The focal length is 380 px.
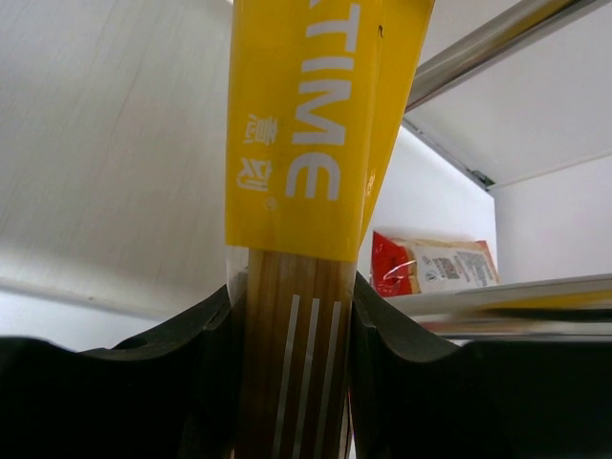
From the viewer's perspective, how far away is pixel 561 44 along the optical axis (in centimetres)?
35.7

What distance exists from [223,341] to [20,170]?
0.408 feet

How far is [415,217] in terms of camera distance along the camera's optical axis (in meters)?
0.434

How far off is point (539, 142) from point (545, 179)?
0.293 ft

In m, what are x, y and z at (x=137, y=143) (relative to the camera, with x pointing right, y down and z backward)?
(-0.087, -0.040, -0.182)

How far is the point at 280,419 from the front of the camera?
96mm

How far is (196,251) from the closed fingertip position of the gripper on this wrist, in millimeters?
66

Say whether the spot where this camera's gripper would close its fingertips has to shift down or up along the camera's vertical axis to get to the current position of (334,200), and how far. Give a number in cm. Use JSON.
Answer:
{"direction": "up", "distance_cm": 2.6}

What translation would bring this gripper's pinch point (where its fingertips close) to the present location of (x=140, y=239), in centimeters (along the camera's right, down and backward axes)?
(-7.5, -1.3, -2.3)

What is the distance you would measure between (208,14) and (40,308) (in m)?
0.194

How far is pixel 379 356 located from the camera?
0.212ft

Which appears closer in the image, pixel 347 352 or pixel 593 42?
pixel 347 352

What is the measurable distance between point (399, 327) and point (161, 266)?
0.419 feet

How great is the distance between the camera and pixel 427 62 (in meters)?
0.245

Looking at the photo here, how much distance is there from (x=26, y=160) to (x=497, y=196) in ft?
2.015

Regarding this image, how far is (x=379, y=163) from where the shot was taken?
0.121 metres

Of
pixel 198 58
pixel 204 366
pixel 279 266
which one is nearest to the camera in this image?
pixel 204 366

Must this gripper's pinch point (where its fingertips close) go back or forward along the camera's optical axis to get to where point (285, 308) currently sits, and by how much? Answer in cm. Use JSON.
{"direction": "back", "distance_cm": 5.1}

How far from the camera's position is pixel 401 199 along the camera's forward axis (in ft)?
1.401

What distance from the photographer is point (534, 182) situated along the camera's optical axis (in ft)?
1.865

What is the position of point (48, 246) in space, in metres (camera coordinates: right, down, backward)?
(-0.107, 0.008, -0.149)

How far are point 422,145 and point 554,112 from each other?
0.507ft

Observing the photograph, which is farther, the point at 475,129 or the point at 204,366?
the point at 475,129

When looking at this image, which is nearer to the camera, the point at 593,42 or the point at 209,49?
the point at 209,49

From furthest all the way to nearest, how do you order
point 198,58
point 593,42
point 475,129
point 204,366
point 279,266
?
point 475,129 → point 593,42 → point 198,58 → point 279,266 → point 204,366

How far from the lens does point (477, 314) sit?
16.5 centimetres

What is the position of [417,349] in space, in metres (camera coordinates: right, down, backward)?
(0.019, 0.023, -0.071)
